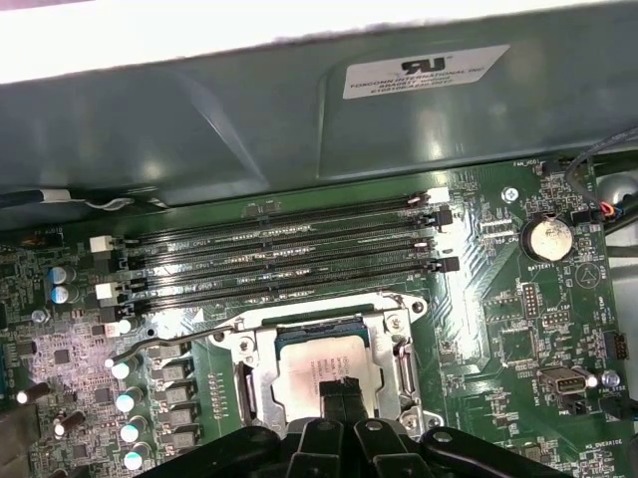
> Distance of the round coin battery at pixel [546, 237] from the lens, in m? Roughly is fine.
0.18
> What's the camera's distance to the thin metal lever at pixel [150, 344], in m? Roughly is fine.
0.18
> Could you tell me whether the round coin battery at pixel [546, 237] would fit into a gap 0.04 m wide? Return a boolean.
true
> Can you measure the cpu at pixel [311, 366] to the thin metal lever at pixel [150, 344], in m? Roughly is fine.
0.08
